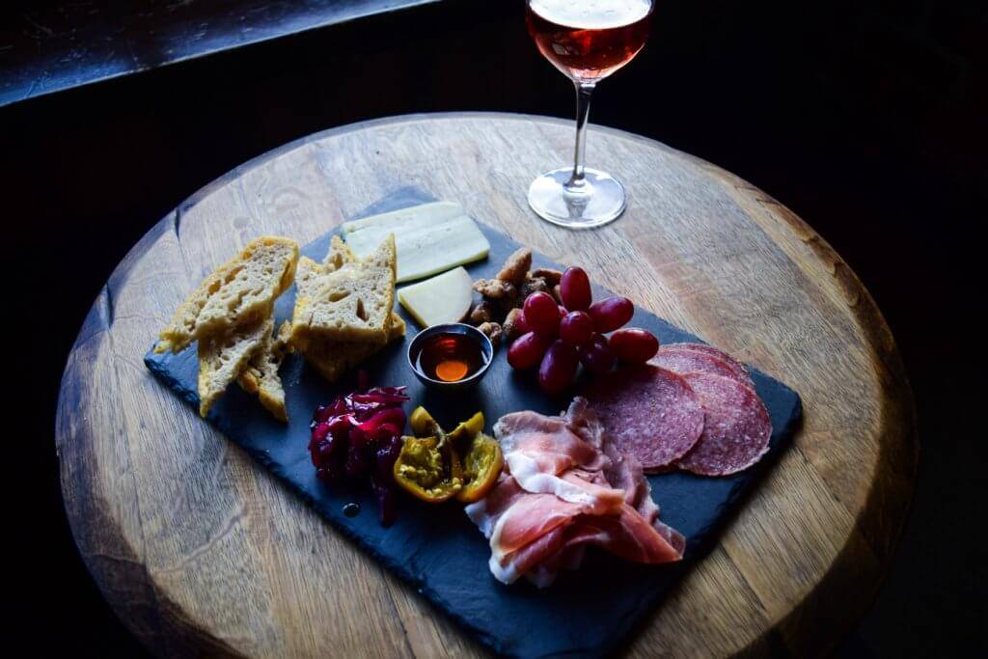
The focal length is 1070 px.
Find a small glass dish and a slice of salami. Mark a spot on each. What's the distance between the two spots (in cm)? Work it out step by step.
Small glass dish: at (452, 353), depth ≈ 69.0 cm
Slice of salami: at (648, 413), depth ≈ 64.8 cm
Offset across the image ≈ 12.5 cm
Depth offset = 69.0 - 64.8 = 4.2 cm
Distance = √(offset across the image² + depth offset²) = √(12.5² + 4.2²) = 13.2 cm
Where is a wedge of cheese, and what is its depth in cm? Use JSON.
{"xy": [421, 238], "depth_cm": 77.1}
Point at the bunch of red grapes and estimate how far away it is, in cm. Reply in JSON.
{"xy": [577, 335], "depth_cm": 65.7}
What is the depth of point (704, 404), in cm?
65.2
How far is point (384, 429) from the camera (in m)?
0.62
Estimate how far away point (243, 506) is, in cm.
61.6
